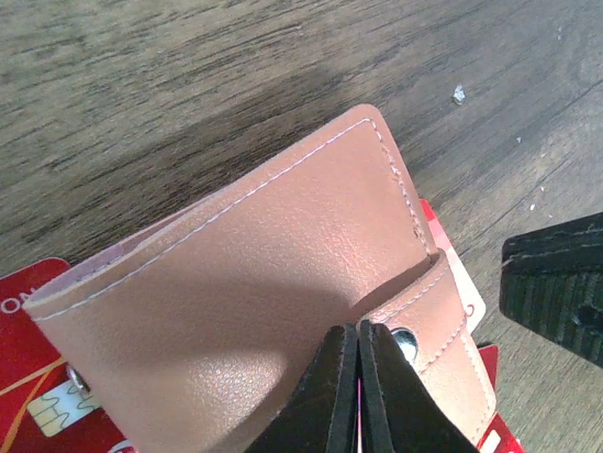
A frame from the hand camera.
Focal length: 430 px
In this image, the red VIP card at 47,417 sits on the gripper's left.
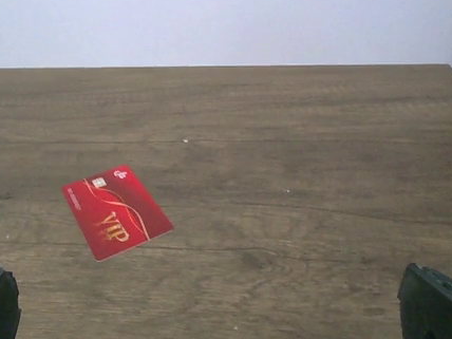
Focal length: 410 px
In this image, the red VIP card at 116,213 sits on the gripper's left.
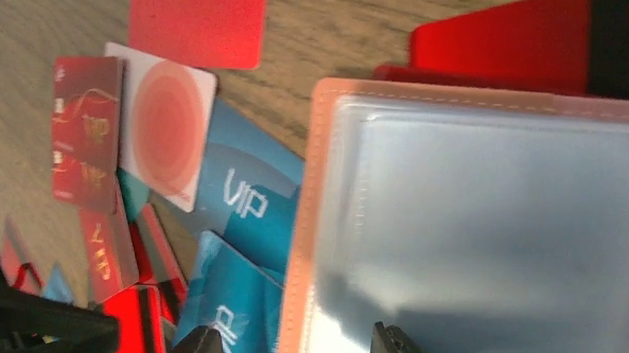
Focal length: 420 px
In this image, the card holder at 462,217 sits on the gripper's right.
